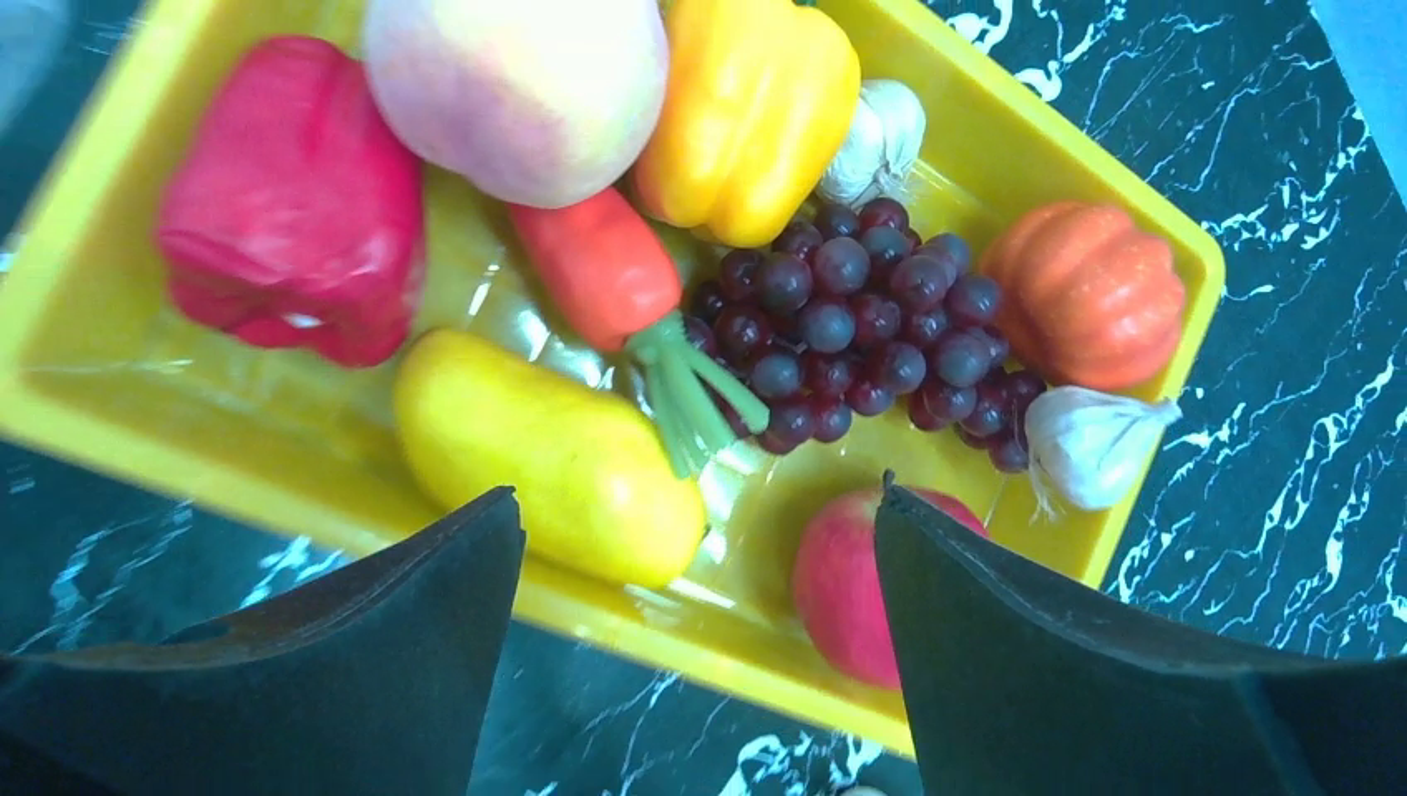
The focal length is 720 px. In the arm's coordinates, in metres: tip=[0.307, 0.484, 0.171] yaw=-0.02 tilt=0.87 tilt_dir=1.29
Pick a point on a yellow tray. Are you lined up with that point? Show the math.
Yellow tray: pixel (246, 430)
Where the gripper would land if lowered vertically: (612, 453)
Error right in the picture ≈ -0.115 m
Error up in the picture ≈ 0.009 m
Picture right, in the arm's axes = (cos(yaw), sin(yaw)) = (cos(-0.02), sin(-0.02)) = (1.000, -0.020)
Picture up, in the arm's axes = (-sin(yaw), cos(yaw)) = (0.020, 1.000)
Move = error right * picture right + error up * picture up = -0.115 * (1.000, -0.020) + 0.009 * (0.020, 1.000) = (-0.115, 0.011) m
Goal = tip + move = (0.307, 0.484) + (-0.115, 0.011) = (0.192, 0.495) m
Distance to move = sqrt((-0.115)^2 + 0.011^2) = 0.116 m
Lined up (within 0.02 m)? 0.116 >= 0.02, so no
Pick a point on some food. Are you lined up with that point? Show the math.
Food: pixel (520, 103)
Where the gripper would land if lowered vertically: (612, 453)
Error right in the picture ≈ -0.032 m
Error up in the picture ≈ 0.092 m
Picture right, in the arm's axes = (cos(yaw), sin(yaw)) = (cos(-0.02), sin(-0.02)) = (1.000, -0.020)
Picture up, in the arm's axes = (-sin(yaw), cos(yaw)) = (0.020, 1.000)
Move = error right * picture right + error up * picture up = -0.032 * (1.000, -0.020) + 0.092 * (0.020, 1.000) = (-0.030, 0.093) m
Goal = tip + move = (0.307, 0.484) + (-0.030, 0.093) = (0.277, 0.577) m
Distance to move = sqrt((-0.030)^2 + 0.093^2) = 0.098 m
Lined up (within 0.02 m)? 0.098 >= 0.02, so no
